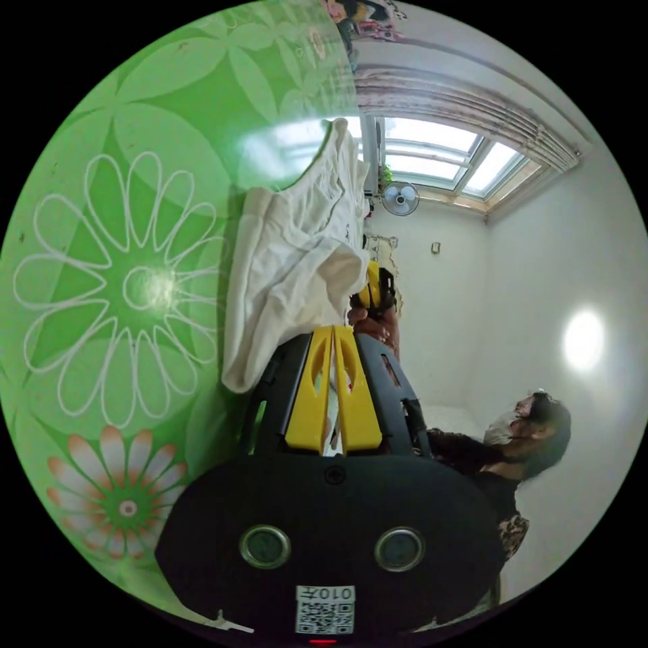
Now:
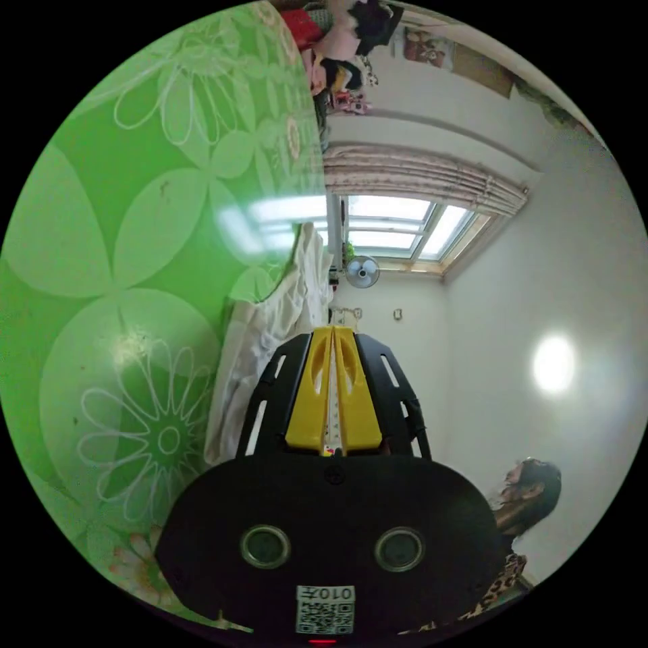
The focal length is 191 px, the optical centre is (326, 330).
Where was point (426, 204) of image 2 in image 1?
[473, 136]
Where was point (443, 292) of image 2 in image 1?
[486, 232]
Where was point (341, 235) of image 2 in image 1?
[377, 157]
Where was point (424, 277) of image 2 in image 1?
[467, 212]
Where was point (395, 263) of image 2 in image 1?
[436, 193]
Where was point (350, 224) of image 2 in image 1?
[387, 147]
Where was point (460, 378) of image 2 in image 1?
[491, 326]
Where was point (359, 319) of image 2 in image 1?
[394, 248]
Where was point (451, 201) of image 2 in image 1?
[499, 138]
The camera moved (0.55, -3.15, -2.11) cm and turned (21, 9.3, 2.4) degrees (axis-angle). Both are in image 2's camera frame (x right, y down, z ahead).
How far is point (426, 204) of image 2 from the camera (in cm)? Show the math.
Same point in image 1: (473, 136)
Lens distortion: too large to triangulate
Depth by eye ≈ 174.4 cm
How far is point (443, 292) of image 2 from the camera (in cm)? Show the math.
Same point in image 1: (486, 232)
Lens distortion: too large to triangulate
Depth by eye ≈ 275.5 cm
